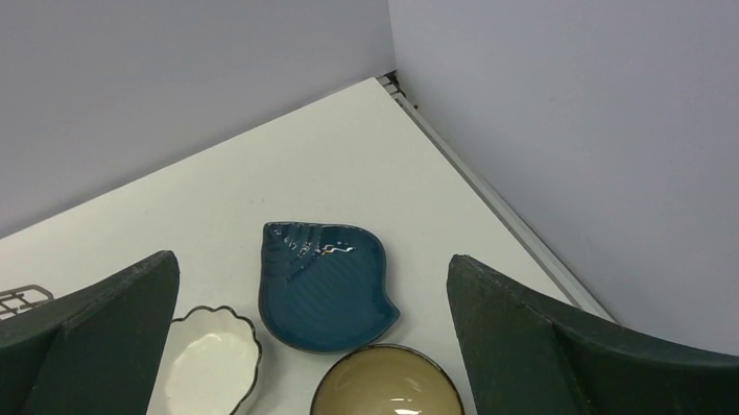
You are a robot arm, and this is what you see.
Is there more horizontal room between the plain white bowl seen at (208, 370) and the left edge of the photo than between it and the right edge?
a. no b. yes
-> a
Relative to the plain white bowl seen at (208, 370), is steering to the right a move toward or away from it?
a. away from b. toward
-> a
